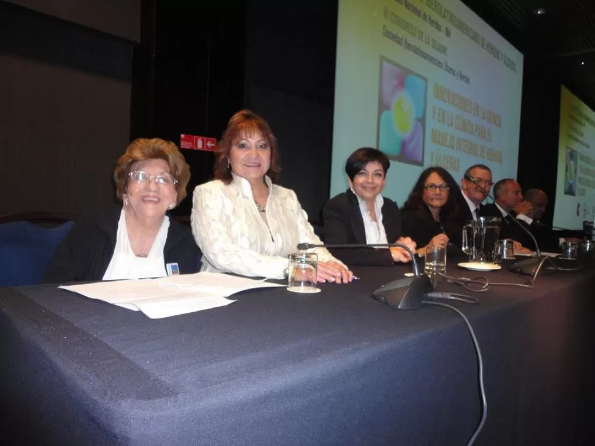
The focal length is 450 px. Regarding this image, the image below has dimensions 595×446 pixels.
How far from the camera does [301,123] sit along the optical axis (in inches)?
126

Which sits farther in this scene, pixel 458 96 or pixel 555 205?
pixel 555 205

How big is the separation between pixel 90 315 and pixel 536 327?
3.49 ft

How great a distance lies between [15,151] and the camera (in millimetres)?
2304

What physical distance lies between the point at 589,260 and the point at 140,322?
7.65 feet

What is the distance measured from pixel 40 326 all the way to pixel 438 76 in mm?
4072

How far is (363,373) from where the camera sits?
2.16ft

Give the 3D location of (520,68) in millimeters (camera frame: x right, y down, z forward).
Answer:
(2881, -2000, 5881)

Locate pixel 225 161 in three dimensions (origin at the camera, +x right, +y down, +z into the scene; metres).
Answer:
(-0.29, -0.25, 1.84)

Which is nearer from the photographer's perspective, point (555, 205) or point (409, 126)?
point (409, 126)

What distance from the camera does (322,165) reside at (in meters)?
3.28

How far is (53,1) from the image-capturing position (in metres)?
2.28

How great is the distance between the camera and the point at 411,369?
0.75 meters

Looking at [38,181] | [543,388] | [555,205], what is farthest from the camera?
[555,205]

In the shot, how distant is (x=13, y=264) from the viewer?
1326 millimetres

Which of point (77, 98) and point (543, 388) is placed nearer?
point (543, 388)

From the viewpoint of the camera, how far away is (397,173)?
3711mm

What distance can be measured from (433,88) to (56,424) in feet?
13.3

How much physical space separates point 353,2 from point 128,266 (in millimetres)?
2636

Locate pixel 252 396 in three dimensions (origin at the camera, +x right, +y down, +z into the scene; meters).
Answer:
(-0.05, 0.20, 0.51)

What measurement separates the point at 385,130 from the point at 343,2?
97 cm

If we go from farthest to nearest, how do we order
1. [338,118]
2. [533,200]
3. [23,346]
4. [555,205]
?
[555,205] > [533,200] > [338,118] > [23,346]

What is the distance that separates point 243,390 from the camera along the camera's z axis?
1.66 feet
